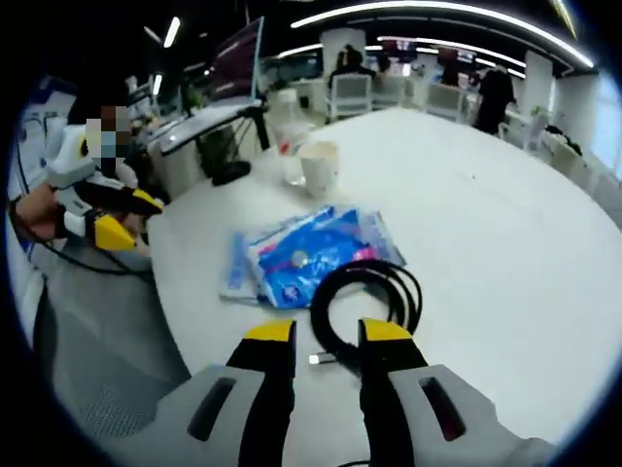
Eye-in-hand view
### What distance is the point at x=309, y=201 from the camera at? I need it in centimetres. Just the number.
34

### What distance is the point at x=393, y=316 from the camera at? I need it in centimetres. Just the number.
19

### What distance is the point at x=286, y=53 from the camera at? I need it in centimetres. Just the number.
322

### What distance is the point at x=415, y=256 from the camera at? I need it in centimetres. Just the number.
24

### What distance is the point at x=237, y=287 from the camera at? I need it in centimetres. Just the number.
22

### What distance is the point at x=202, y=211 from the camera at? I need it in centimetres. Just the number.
36

